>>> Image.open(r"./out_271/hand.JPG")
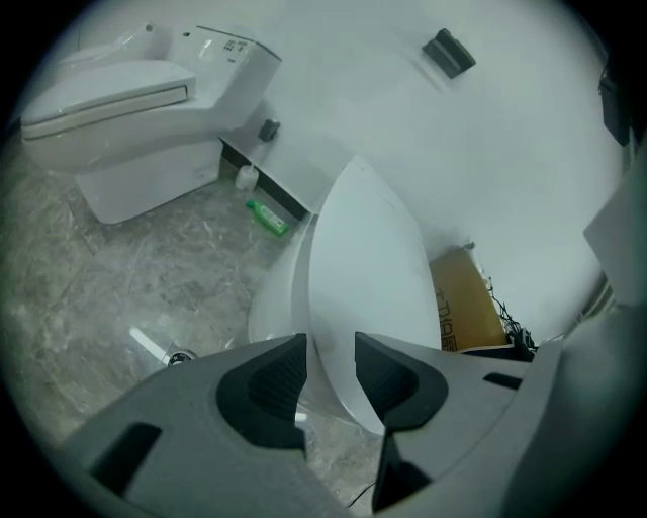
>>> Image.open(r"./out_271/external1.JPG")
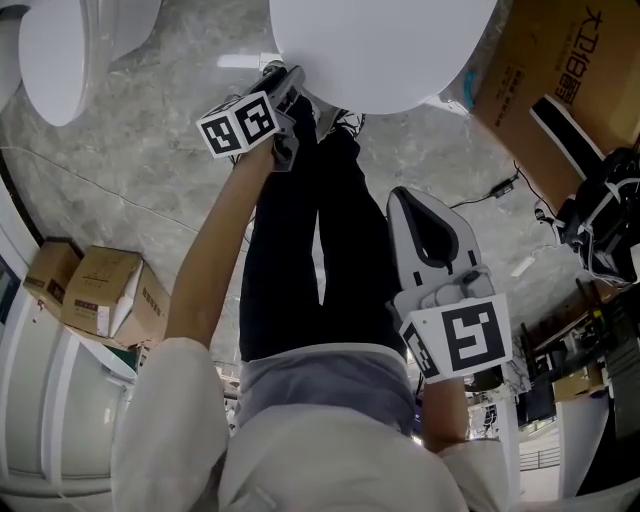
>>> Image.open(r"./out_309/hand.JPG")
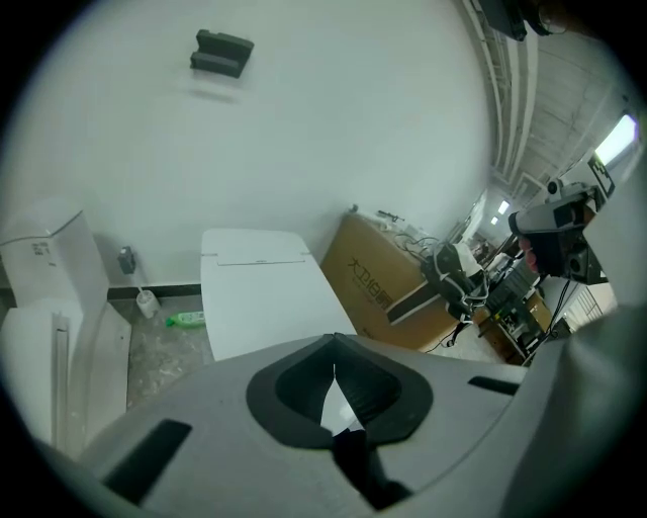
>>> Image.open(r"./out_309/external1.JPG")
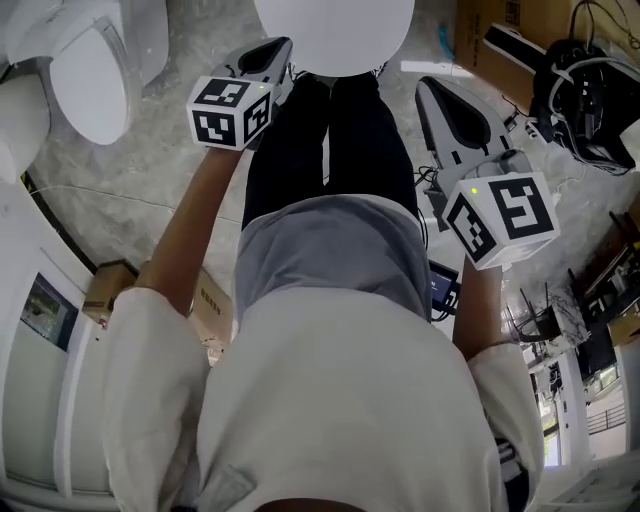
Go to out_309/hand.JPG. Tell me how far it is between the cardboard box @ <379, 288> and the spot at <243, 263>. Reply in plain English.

Measured point to point, the cardboard box @ <379, 288> and the spot at <243, 263> are 62.7 cm apart.

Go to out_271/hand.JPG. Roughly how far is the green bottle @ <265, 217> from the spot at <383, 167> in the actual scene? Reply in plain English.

Taking depth into account, the green bottle @ <265, 217> and the spot at <383, 167> are 59.4 cm apart.

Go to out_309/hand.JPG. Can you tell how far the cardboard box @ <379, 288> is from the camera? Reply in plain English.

The cardboard box @ <379, 288> lies at roughly 75.3 cm from the camera.

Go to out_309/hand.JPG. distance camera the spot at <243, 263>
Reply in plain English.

Measured from the camera, the spot at <243, 263> is 44.1 cm away.

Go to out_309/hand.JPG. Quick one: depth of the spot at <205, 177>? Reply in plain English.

The spot at <205, 177> appears at a camera distance of 43.1 cm.

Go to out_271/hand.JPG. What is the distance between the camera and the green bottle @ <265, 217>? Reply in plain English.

The camera is separated from the green bottle @ <265, 217> by 69.6 cm.

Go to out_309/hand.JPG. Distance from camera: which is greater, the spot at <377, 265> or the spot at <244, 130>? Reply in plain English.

Depth comparison of the spot at <377, 265> and the spot at <244, 130>: the farther is the spot at <377, 265>.

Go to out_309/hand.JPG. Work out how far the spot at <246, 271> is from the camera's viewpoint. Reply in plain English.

The range from the camera to the spot at <246, 271> is 42.6 cm.

